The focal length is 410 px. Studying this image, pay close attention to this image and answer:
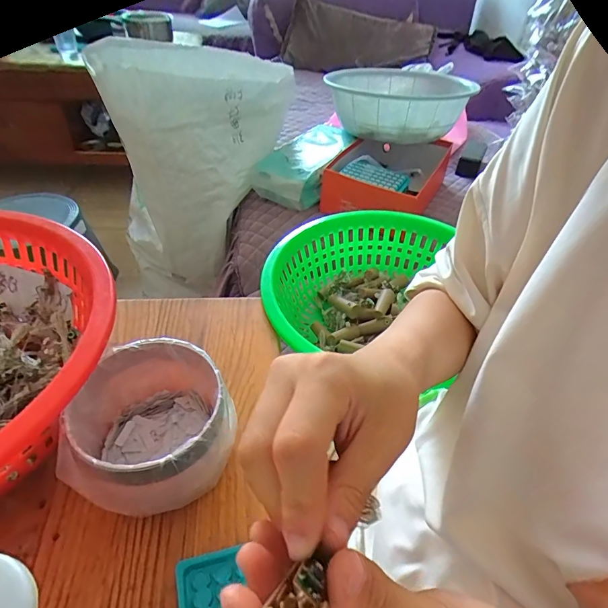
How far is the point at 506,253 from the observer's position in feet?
0.914

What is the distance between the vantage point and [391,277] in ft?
2.198

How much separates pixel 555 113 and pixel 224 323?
37.4 centimetres

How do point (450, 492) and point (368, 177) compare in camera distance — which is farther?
point (368, 177)

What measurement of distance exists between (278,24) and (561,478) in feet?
5.668

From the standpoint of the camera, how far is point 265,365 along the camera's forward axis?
1.470ft

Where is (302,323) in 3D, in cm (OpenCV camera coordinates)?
(-0.2, 3.1, 62.6)

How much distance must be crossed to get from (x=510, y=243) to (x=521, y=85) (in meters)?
0.792

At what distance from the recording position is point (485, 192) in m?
0.296

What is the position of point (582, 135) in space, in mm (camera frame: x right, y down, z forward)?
(151, -92, 222)

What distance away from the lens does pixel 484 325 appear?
0.316m

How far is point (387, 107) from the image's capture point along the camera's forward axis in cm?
78.5

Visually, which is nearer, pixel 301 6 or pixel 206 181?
pixel 206 181

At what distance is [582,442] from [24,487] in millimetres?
395

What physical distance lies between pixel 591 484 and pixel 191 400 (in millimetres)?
305

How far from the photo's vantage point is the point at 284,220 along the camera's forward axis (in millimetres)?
831

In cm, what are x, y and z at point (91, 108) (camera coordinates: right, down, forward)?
(-87.8, -80.9, 168.4)

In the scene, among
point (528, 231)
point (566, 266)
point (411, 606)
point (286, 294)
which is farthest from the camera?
point (286, 294)

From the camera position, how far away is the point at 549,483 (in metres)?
0.225

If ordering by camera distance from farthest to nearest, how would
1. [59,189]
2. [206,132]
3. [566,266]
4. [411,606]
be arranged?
[59,189], [206,132], [566,266], [411,606]

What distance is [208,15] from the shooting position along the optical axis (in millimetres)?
2002

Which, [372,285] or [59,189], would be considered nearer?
[372,285]

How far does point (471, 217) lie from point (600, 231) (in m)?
0.112
